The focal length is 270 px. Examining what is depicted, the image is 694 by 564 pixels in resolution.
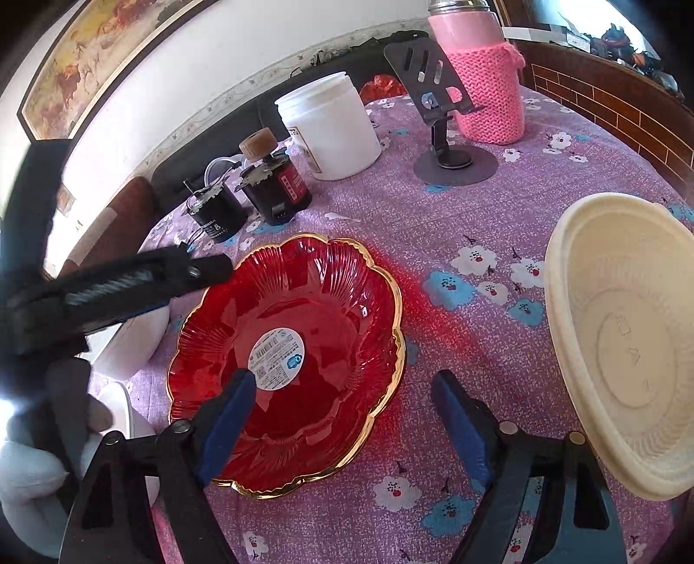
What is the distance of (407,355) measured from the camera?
0.429 feet

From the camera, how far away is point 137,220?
3.947 feet

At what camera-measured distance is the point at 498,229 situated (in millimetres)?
149

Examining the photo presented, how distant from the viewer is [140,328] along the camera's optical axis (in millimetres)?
185

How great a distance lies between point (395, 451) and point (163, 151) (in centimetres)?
190.0

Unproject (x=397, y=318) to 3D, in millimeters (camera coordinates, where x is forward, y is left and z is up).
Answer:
(118, -25, -9)

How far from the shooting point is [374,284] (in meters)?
0.138

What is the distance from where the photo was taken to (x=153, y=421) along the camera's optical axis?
0.574 feet

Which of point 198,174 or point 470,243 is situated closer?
point 470,243

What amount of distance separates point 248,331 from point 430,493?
0.510ft

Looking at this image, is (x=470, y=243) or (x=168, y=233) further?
(x=168, y=233)

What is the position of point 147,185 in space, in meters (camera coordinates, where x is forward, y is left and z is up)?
(1.313, 1.314, 0.761)

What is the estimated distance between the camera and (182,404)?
0.459 feet

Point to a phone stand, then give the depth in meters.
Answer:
(450, 160), 0.208 meters

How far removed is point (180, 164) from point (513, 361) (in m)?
1.614

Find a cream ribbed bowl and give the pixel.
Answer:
[629, 347]

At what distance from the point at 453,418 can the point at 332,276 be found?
0.110 meters

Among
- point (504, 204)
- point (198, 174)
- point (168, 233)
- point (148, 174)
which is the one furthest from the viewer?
point (148, 174)

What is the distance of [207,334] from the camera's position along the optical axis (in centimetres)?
17.6
